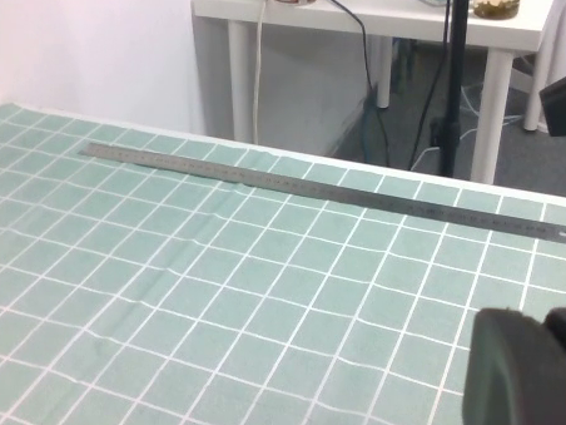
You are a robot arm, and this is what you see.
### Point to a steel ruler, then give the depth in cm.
<332, 188>, 78.4 cm

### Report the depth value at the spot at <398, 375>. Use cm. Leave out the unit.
56.5

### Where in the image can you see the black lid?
black lid not visible

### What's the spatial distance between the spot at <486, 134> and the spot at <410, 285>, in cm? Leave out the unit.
79.6

